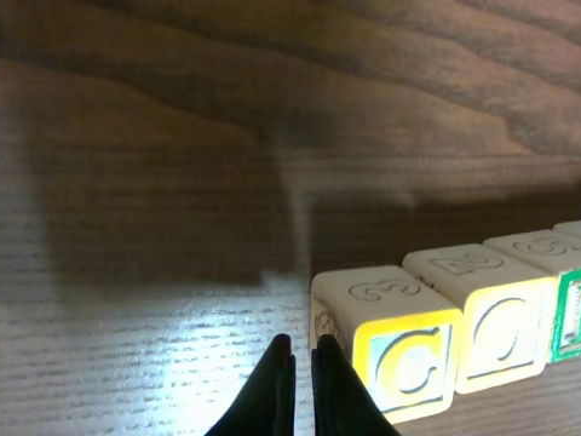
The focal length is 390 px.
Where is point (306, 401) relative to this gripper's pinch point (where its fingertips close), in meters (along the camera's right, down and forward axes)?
(0.004, 0.025, 0.030)

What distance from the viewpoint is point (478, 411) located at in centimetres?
14.9

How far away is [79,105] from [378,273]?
0.286 feet

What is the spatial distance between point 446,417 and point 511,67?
12.4 cm

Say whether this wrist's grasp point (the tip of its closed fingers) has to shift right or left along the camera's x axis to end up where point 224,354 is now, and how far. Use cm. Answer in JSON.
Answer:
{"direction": "left", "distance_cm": 2.0}

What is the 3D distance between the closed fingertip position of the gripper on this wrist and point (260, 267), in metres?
0.03

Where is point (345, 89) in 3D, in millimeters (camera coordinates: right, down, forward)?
(15, -34, 105)

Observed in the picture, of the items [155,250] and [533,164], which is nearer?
[155,250]

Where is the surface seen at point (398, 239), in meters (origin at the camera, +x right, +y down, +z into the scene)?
(0.033, 0.007, 0.120)

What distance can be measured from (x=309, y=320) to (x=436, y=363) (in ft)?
0.12

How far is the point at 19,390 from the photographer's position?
3.96 inches

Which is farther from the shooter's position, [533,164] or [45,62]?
[533,164]

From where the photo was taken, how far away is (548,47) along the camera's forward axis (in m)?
0.12

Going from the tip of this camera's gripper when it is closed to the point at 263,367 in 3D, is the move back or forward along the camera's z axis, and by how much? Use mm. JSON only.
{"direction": "back", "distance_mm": 20}

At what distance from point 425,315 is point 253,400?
47 mm

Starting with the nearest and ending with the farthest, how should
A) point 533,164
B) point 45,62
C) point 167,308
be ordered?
point 45,62, point 167,308, point 533,164

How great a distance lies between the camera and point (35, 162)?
0.294ft

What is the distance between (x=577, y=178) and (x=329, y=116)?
96mm

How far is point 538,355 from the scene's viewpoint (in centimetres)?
10.6

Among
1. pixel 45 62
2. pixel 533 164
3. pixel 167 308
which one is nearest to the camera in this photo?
pixel 45 62

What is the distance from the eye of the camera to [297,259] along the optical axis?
0.11 meters

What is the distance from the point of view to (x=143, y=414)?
4.39 inches

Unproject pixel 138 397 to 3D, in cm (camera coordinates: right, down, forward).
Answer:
(-4.2, 5.0, 11.0)

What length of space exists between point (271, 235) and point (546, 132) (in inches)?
3.81

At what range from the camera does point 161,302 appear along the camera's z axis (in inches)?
4.13

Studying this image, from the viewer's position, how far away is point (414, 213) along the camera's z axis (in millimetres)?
120

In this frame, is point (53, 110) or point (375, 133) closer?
point (53, 110)
